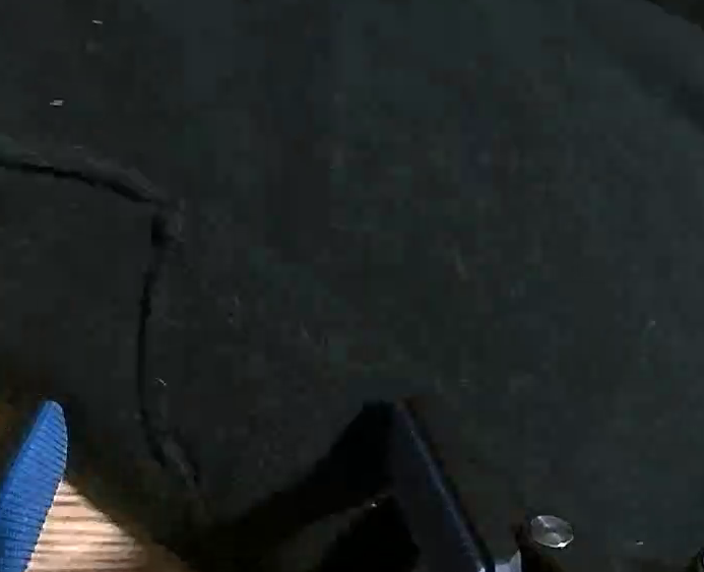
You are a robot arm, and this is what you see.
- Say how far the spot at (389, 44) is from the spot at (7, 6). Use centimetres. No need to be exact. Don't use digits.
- Nine centimetres.
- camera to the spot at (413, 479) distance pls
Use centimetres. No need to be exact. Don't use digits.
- Ten centimetres.
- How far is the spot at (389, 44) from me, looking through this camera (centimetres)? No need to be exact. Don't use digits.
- Fourteen centimetres.
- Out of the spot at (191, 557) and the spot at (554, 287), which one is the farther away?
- The spot at (554, 287).
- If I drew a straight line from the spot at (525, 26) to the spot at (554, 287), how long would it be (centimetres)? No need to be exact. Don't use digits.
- Eight centimetres.
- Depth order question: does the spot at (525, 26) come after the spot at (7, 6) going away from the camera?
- Yes.
